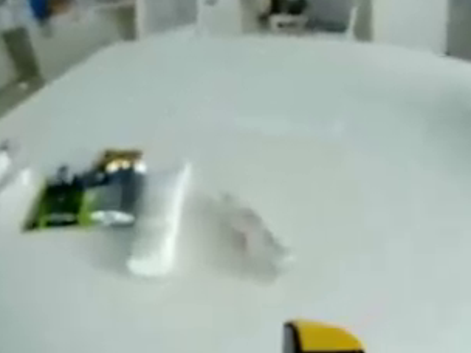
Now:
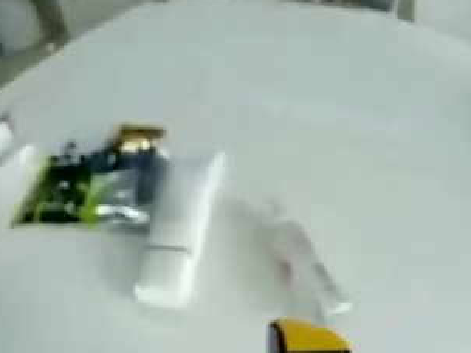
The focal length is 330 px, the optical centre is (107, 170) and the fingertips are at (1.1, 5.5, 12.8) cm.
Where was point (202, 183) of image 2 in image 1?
[175, 188]
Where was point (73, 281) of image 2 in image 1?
[73, 273]
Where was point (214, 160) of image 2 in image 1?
[183, 169]
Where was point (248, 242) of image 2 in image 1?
[215, 229]
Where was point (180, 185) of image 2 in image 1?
[156, 191]
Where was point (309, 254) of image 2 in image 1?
[259, 227]
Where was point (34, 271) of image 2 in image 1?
[44, 265]
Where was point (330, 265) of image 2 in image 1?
[278, 233]
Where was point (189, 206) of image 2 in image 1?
[165, 207]
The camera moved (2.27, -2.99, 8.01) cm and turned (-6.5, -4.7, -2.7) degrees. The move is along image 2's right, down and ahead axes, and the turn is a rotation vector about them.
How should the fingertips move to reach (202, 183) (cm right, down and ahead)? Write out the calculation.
Same point in image 1: (175, 188)
Lens distortion: small
Corrected for the turn = (175, 188) rotated by (6.5, 4.7, 2.7) degrees = (204, 154)
Parallax in y = 154 - 183 = -29 px
Pixels from centre = 154 - 170 = -16 px
Depth = (focal length * move down - pixels from centre * move ahead) / parallax = (330 * (-2.99) - (-16) * 8.01) / (-29) = (-986.7 - (-128.16)) / (-29) = -858.54 / (-29) = 29.6 cm
Right of the camera ~ 8.8 cm
Down from the camera ~ 1.2 cm
Offset = (right, down, depth) - fingertips = (8.8, 1.2, 29.6) - (1.1, 5.5, 12.8) = (7.7, -4.3, 16.8) cm
Between the fingers? no
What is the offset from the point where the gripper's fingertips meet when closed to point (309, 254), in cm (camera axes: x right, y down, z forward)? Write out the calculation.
Same point in image 1: (259, 227)
Lens distortion: too large to triangulate
Depth ~ 19.2 cm
Right of the camera ~ 13.9 cm
Down from the camera ~ 5.8 cm
Offset = (right, down, depth) - fingertips = (13.9, 5.8, 19.2) - (1.1, 5.5, 12.8) = (12.8, 0.3, 6.4) cm
Between the fingers? no
